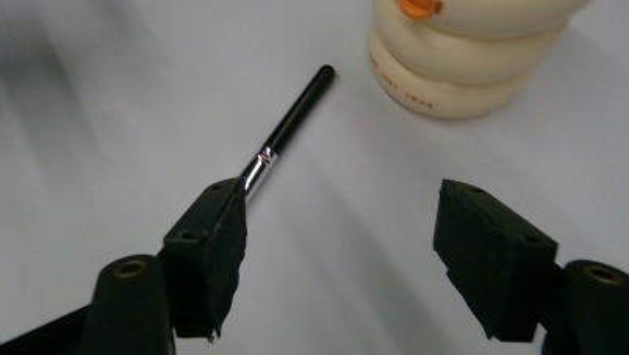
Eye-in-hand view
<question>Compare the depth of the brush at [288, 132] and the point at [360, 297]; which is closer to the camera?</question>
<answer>The closer one is the point at [360, 297].</answer>
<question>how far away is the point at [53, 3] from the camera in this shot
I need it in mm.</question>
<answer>288 millimetres.</answer>
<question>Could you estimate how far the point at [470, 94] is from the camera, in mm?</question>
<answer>Close to 190 millimetres.</answer>
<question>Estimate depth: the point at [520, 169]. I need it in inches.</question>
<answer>7.9 inches.</answer>
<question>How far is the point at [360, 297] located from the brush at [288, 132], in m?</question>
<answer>It's about 0.107 metres.</answer>
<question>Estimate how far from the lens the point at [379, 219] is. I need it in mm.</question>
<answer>That's 197 millimetres.</answer>
